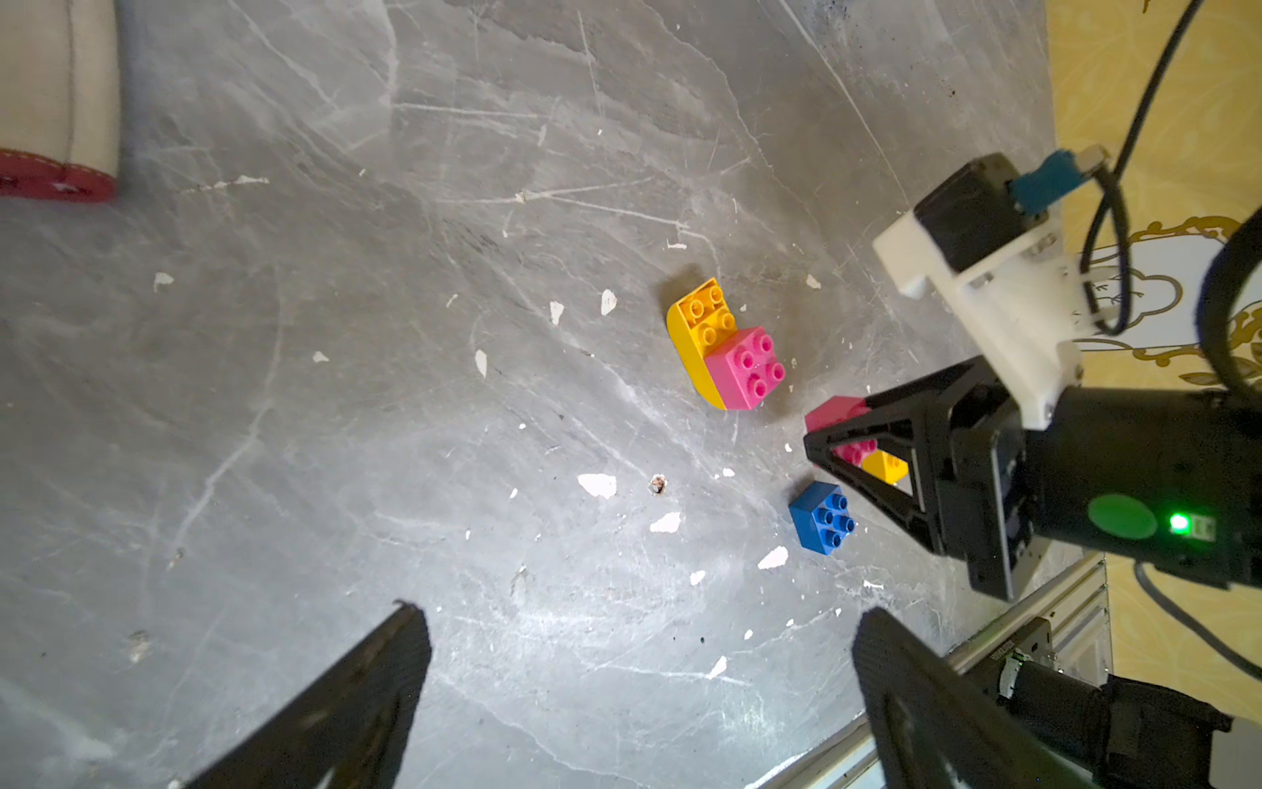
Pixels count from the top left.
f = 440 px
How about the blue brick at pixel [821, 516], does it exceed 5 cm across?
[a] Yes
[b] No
b

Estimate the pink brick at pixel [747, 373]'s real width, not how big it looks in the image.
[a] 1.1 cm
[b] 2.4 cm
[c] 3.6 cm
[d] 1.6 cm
c

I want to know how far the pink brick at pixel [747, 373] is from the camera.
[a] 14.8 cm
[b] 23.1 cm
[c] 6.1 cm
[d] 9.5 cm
b

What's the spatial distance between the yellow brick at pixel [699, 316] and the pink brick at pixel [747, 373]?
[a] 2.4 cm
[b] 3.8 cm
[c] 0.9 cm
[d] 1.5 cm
b

